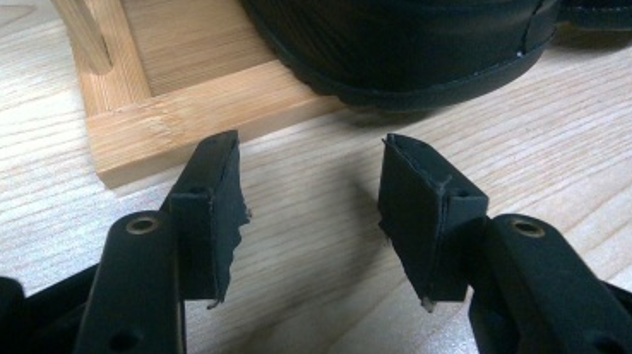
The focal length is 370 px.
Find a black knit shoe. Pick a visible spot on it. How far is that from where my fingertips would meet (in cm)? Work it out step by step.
Where the fingertips would meet: pixel (309, 177), depth ≈ 11.4 cm
Black knit shoe: pixel (406, 28), depth ≈ 8.2 cm
Forward = object depth - fingertip depth = 8.2 - 11.4 = -3.2 cm
Right of the fingertips ≈ 1.9 cm
Down from the fingertips ≈ -3.5 cm
Distance = √(forward² + right² + down²) = √((-3.2)² + 1.9² + (-3.5)²) = 5.1 cm
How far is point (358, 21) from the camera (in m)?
0.09
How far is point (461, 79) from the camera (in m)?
0.09
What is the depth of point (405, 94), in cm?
9.6
